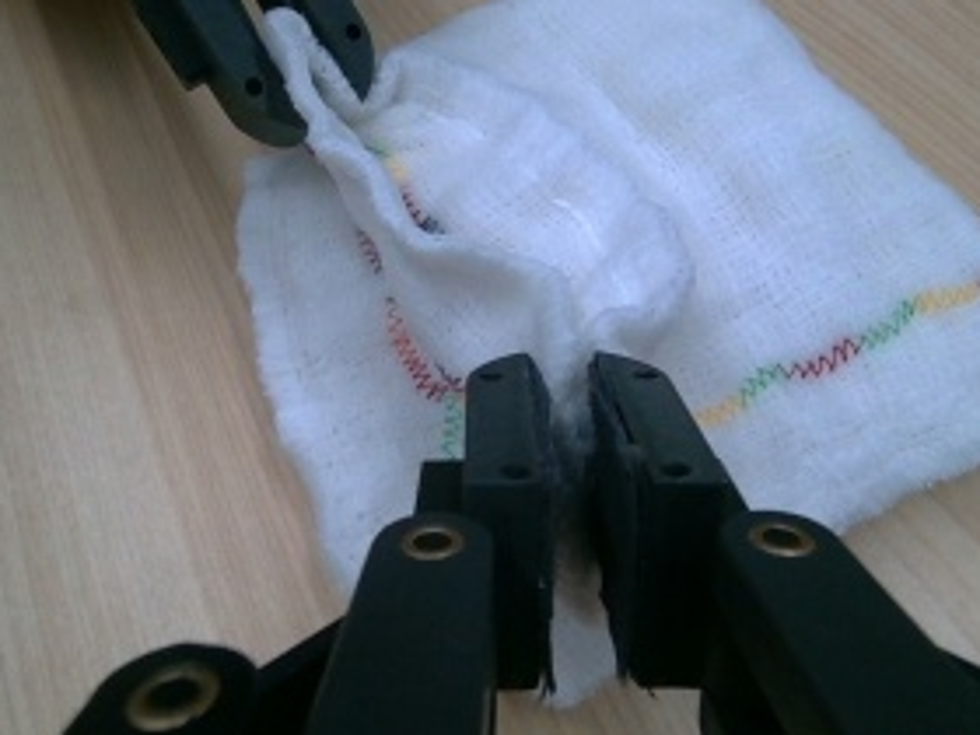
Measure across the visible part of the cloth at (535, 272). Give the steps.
Actual size ≈ 13.9 cm
Endpoints: (257, 326), (951, 192)
Size in pixels = √((951 - 257)² + (326 - 192)²) = 707 px
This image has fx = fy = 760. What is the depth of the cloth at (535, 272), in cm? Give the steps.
Depth = focal length · actual size / size in pixels = 760 · 13.9 / 707 = 14.9 cm
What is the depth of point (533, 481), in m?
0.072
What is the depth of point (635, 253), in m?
0.114
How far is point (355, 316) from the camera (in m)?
0.141
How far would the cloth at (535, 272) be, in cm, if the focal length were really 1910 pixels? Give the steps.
Depth = focal length · actual size / size in pixels = 1910 · 13.9 / 707 = 37.6 cm
